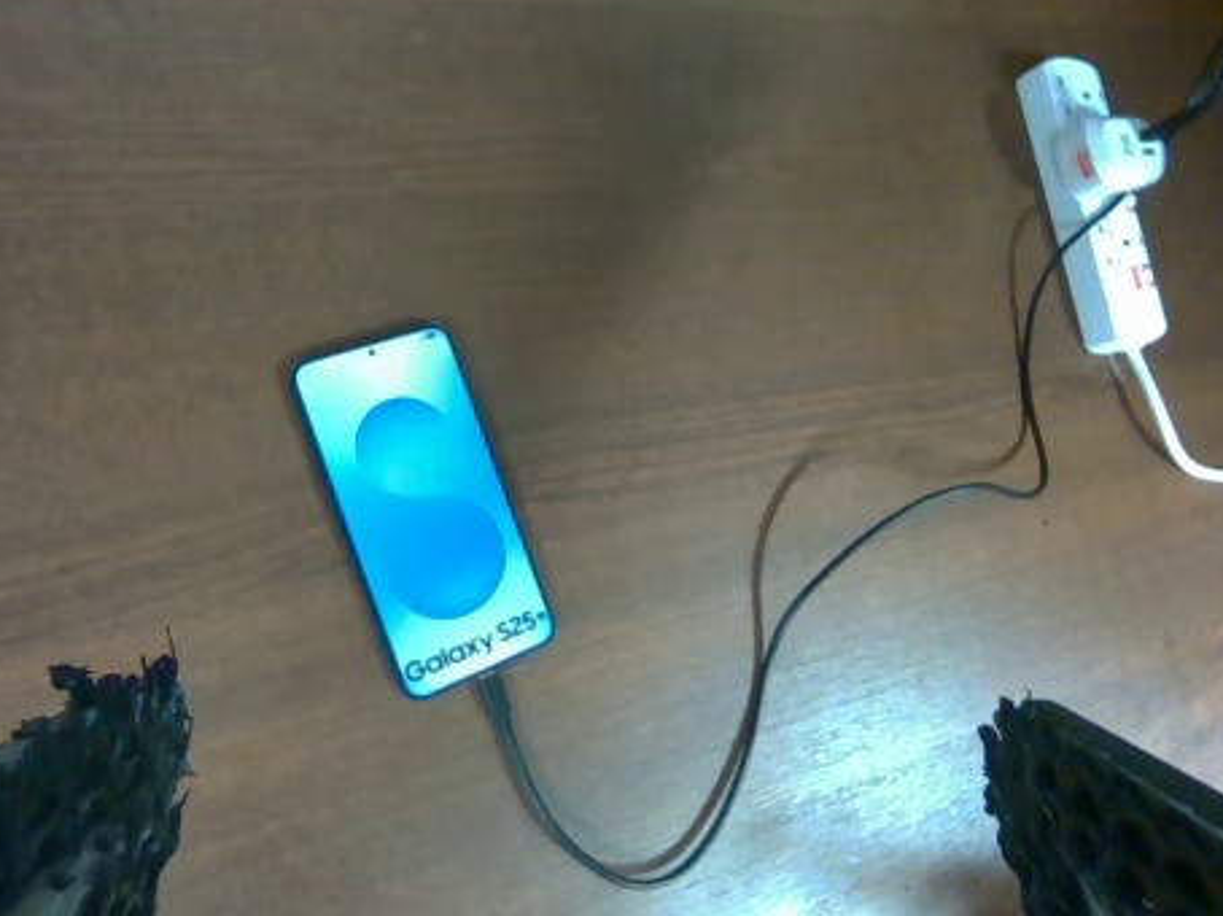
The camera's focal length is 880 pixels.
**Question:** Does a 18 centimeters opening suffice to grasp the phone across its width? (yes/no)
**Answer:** Yes

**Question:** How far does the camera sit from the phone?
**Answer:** 39.7 centimeters

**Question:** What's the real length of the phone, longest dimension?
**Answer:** 15.8 centimeters

